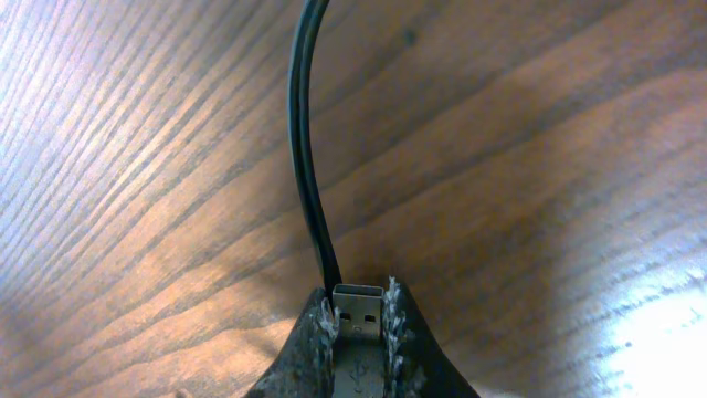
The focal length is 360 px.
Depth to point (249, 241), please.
Point (249, 241) sits about 11.8 cm away.

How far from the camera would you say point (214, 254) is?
Somewhere near 12.5 cm.

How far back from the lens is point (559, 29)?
It's about 7.6 cm away.

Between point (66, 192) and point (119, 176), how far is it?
About 3.9 cm, straight-line.

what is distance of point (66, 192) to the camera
Estimated at 15.8 cm.

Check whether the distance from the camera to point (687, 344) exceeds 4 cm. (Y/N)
Y

